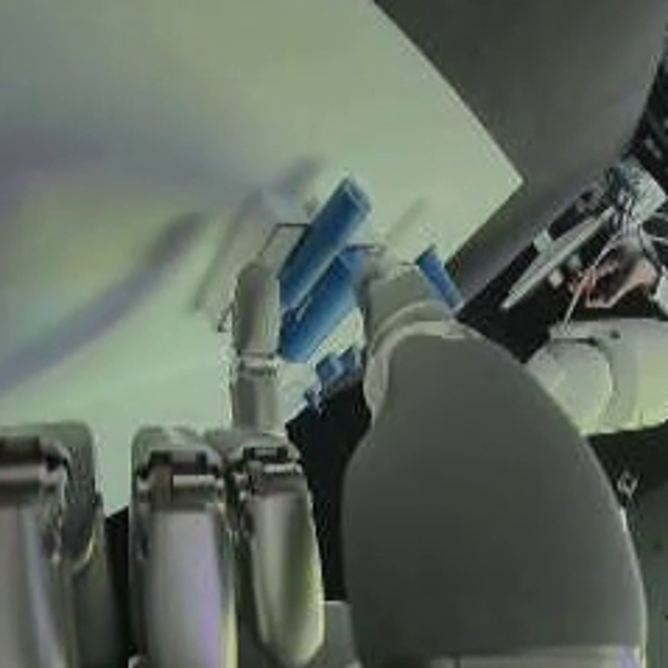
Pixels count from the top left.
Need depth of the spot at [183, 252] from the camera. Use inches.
That's 5.1 inches.
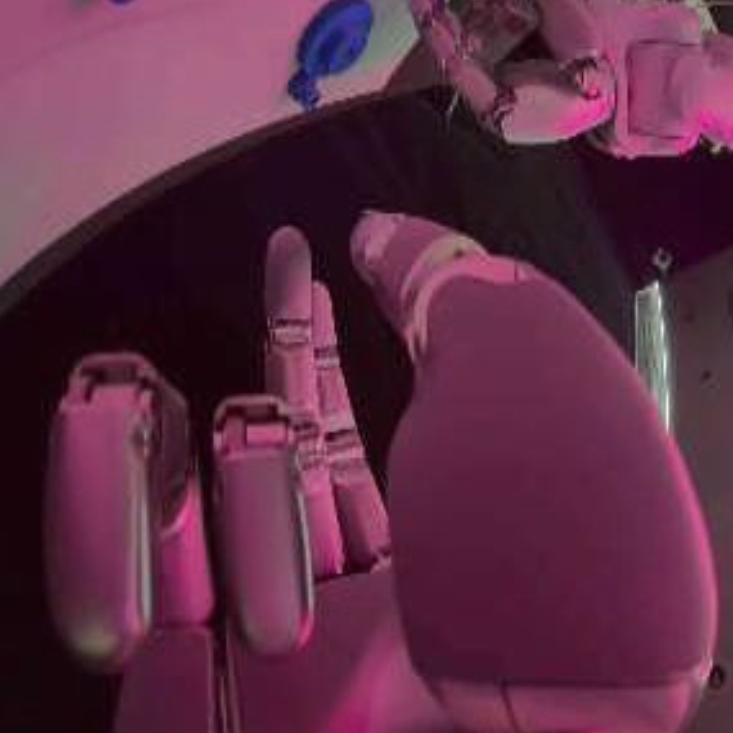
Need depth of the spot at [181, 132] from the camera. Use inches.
That's 7.2 inches.
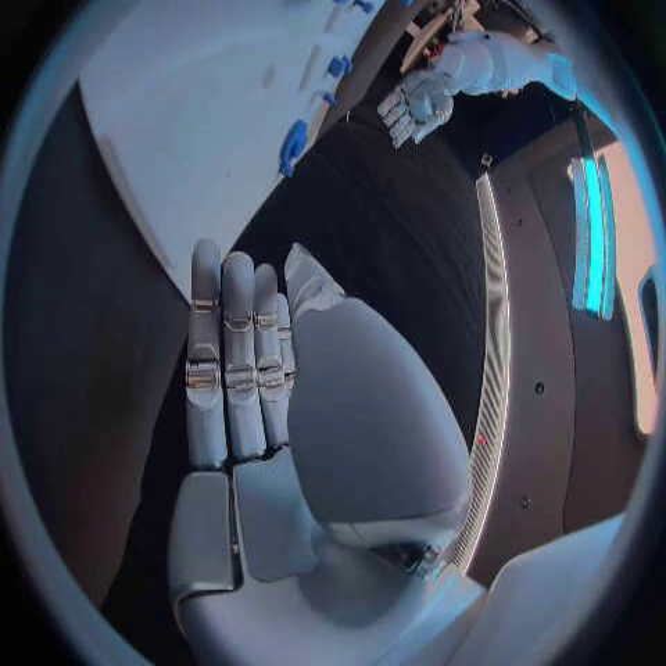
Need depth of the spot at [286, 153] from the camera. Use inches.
That's 9.4 inches.
